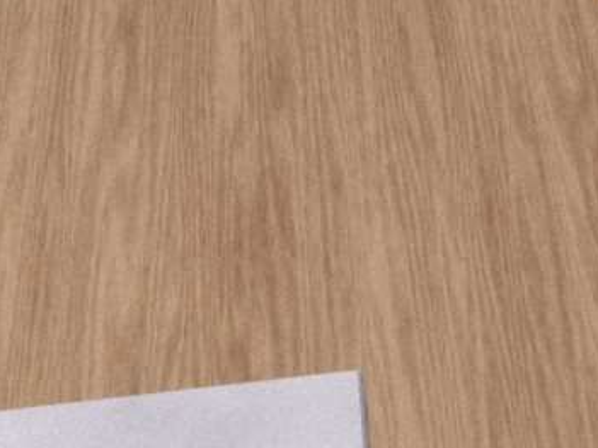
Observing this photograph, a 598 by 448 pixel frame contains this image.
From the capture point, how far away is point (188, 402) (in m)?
0.862

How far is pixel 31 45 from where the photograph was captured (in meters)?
2.591

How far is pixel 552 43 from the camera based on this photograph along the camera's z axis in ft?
7.990

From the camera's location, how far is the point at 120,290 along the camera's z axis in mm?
2189

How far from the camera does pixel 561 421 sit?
1.937 meters

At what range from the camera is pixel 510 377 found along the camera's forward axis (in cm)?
199.6
